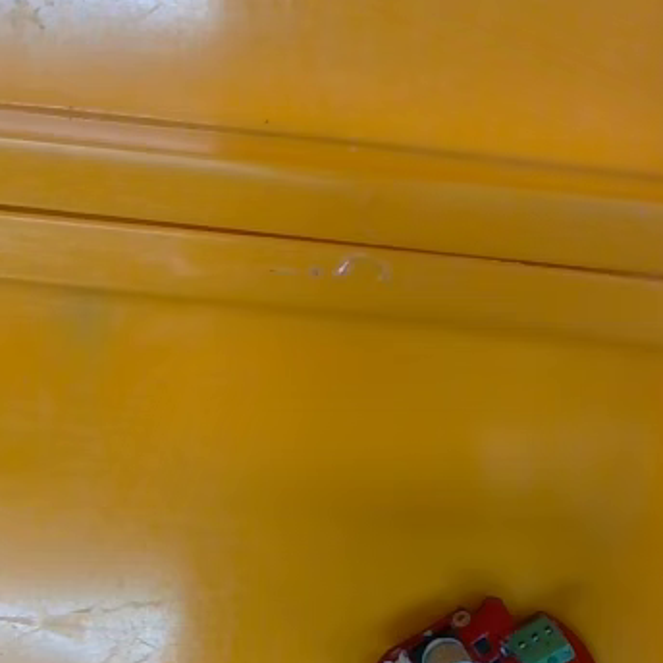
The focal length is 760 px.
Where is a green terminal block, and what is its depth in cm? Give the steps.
Pixel: (538, 646)
Opposite edges: (521, 662), (561, 632)
Span in pixels = sqrt((561 - 521)^2 + (662 - 632)^2) = 50 px
True span: about 1.7 cm
Depth = focal length * true span / span in pixels = 760 * 1.7 / 50 = 25.8 cm
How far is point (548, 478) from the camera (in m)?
0.247
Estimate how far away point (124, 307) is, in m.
0.235
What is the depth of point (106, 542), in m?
0.261
